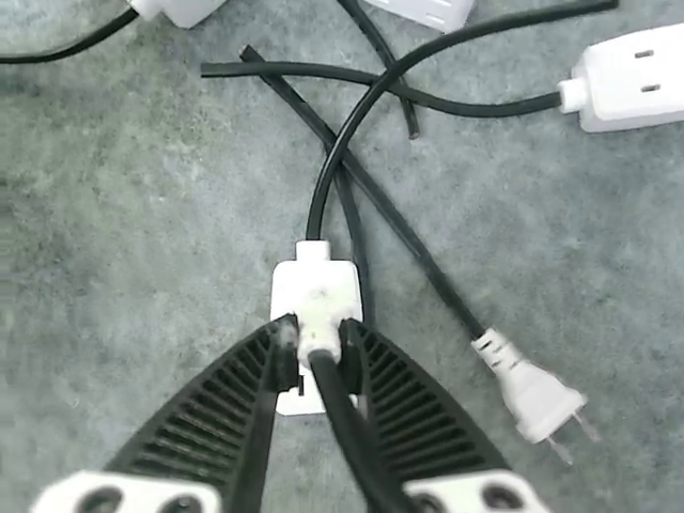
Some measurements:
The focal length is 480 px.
Input: Estimate depth: the point at (644, 246). In centimetres, please.
Output: 18 centimetres
Input: Say the depth of the point at (387, 460). In centimetres, please.
Output: 9 centimetres
Input: Tell me how far into the scene the point at (642, 115) sits, measured from the camera. In centimetres, please.
Output: 17 centimetres
Input: Give the depth of the point at (381, 345) relative to the camera. In centimetres, please.
Output: 12 centimetres
